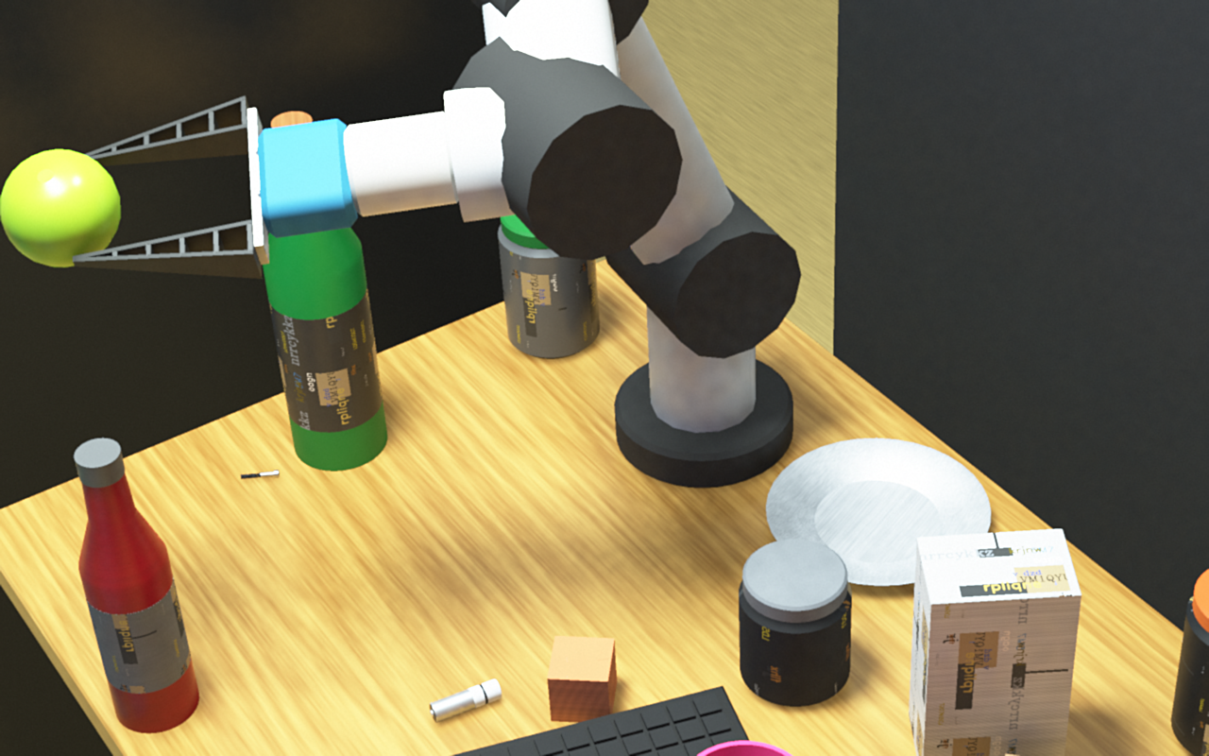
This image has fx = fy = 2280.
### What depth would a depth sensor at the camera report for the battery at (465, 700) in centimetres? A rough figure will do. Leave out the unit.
160

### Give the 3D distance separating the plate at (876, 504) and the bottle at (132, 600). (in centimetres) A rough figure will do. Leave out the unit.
57

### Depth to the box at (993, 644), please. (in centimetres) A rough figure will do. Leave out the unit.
145

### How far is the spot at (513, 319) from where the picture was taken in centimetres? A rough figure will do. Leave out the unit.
191

